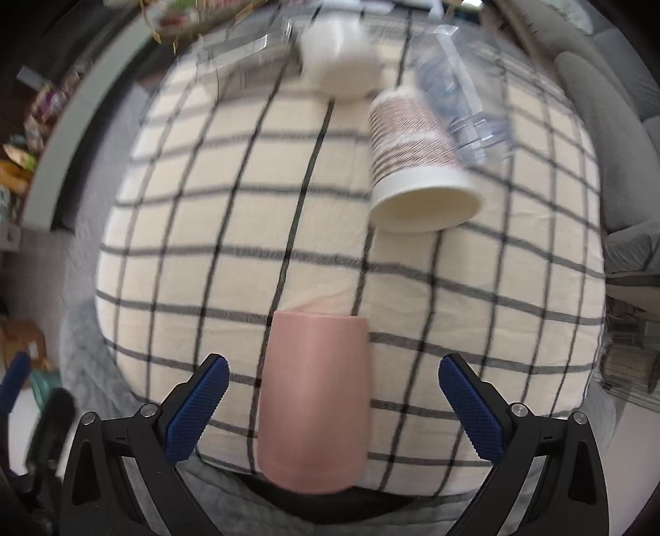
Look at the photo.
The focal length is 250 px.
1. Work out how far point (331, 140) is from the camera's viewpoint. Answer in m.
0.186 metres
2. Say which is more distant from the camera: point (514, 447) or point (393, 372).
Point (393, 372)
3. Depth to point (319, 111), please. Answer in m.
0.187 metres
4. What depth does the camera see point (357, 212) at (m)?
0.184 metres
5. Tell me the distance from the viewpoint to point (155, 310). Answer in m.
0.194 metres
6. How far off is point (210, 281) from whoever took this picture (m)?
0.190 metres
